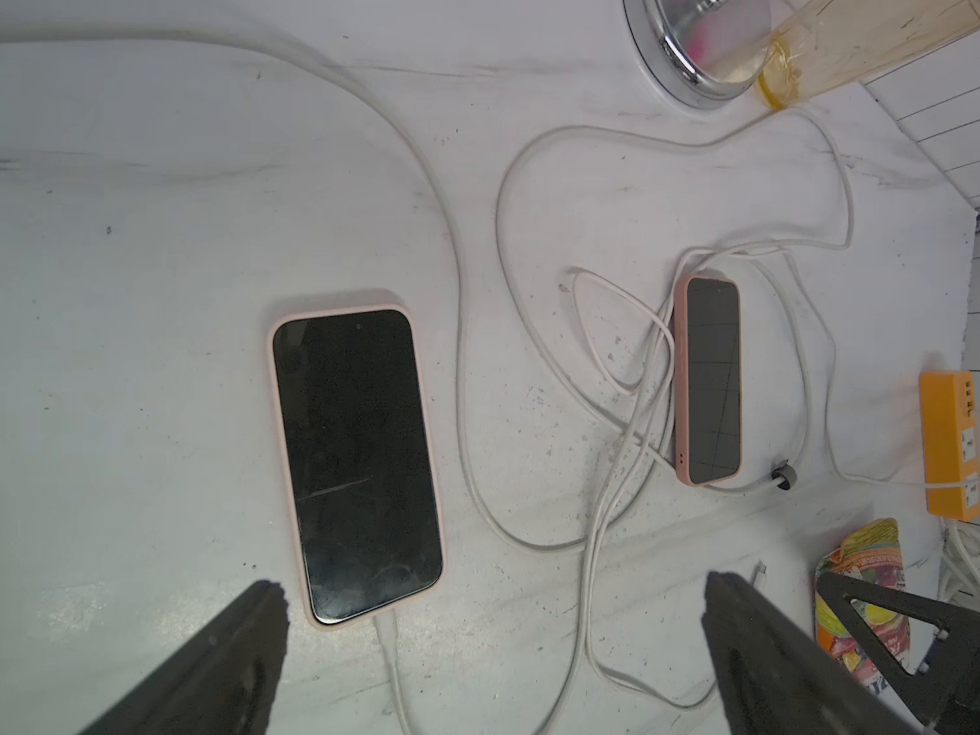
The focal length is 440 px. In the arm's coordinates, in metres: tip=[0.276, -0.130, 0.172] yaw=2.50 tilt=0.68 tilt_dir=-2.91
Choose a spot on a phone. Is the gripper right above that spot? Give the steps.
Phone: at (351, 414)
Spot straight below the gripper: (341, 457)
Error right in the image ≈ 0.005 m
Error up in the image ≈ 0.021 m
Image right, in the arm's axes = (cos(yaw), sin(yaw)) = (cos(2.50), sin(2.50)) = (-0.801, 0.598)
Image up, in the arm's axes = (-sin(yaw), cos(yaw)) = (-0.598, -0.801)
Move = error right × image right + error up × image up = 0.005 × (-0.801, 0.598) + 0.021 × (-0.598, -0.801) = (-0.017, -0.014) m
Target = tip + move = (0.276, -0.130) + (-0.017, -0.014) = (0.259, -0.144) m
Distance to move = √((-0.017)² + (-0.014)²) = 0.022 m
Lined up (within 0.02 m)? 0.022 ≥ 0.02, so no
